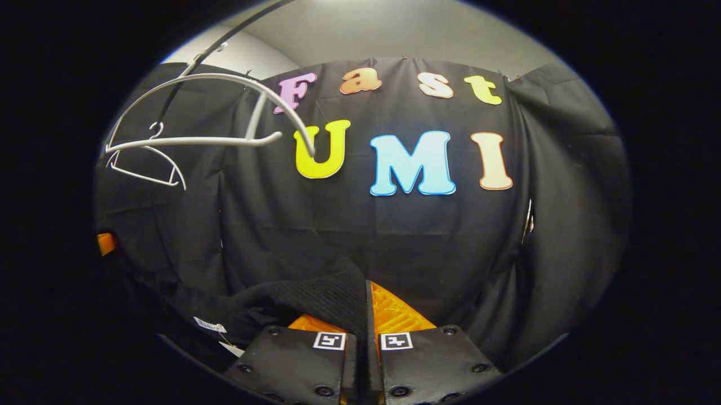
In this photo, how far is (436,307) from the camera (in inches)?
25.02

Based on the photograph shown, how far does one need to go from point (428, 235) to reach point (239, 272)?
101.8cm

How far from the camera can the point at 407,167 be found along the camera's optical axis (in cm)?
67.7

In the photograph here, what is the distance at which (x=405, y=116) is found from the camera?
68.1cm

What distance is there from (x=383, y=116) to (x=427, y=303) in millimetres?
951

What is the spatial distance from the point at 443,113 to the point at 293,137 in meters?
0.725

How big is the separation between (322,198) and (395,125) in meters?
0.474

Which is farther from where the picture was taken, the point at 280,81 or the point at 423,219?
the point at 280,81

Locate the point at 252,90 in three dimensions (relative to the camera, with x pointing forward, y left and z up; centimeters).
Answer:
(83.4, 77.4, 93.0)

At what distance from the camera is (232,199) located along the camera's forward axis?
0.832 m

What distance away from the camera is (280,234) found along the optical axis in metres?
0.793

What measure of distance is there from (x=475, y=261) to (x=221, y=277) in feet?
4.163

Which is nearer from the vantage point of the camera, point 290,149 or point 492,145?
point 492,145

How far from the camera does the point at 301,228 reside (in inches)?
30.52

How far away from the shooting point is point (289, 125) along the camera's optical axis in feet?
2.653

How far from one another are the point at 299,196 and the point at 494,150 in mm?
889

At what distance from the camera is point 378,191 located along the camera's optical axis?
70.5 centimetres

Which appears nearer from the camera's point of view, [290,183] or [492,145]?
[492,145]

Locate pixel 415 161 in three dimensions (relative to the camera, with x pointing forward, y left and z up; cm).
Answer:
(66.9, -20.9, 20.1)

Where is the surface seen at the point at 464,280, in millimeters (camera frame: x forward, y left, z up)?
(612, -431, -351)

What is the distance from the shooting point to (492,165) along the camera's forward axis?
57.7cm
